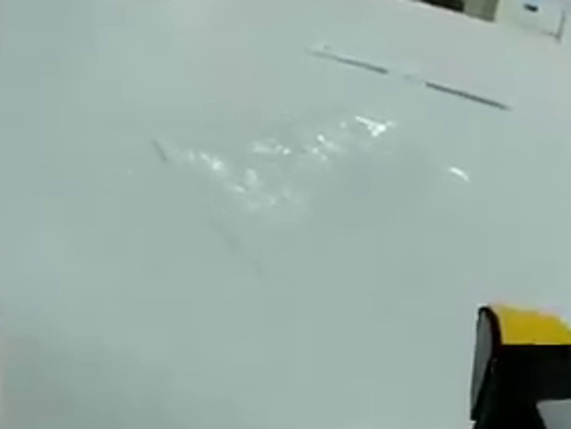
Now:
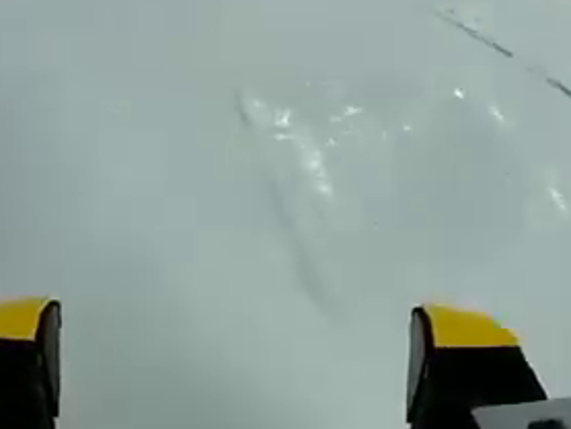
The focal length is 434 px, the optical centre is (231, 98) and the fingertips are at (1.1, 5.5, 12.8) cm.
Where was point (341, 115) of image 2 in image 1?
[254, 147]
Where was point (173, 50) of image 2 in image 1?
[93, 118]
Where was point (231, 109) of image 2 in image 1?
[152, 157]
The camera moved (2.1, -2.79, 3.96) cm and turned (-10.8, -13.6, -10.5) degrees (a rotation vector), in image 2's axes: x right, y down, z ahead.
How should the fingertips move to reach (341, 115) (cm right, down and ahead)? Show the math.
Same point in image 1: (254, 147)
Lens distortion: small
Corrected for the turn = (254, 147) rotated by (10.8, 13.6, 10.5) degrees = (358, 79)
Parallax in y = 79 - 115 = -36 px
Pixels from centre = 79 - 98 = -19 px
Depth = (focal length · move down - pixels from centre · move ahead) / parallax = (434 · (-2.79) - (-19) · 3.96) / (-36) = (-1210.86 - (-75.24)) / (-36) = -1135.62 / (-36) = 31.5 cm
Right of the camera ≈ 8.2 cm
Down from the camera ≈ 1.3 cm
From the fingertips = (right, down, depth) - fingertips = (8.2, 1.3, 31.5) - (1.1, 5.5, 12.8) = (7.1, -4.2, 18.7) cm
Between the fingers? no
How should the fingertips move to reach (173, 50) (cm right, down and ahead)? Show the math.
Same point in image 1: (93, 118)
Lens distortion: too large to triangulate
Estimated depth ≈ 35.6 cm
Right of the camera = (x - centre x) · depth / focal length = (173 - 231) · 35.6 / 434 = -4.8 cm
Down from the camera = (y - centre y) · depth / focal length = (50 - 98) · 35.6 / 434 = -3.9 cm
From the fingertips = (right, down, depth) - fingertips = (-4.8, -3.9, 35.6) - (1.1, 5.5, 12.8) = (-5.9, -9.4, 22.8) cm
Between the fingers? no
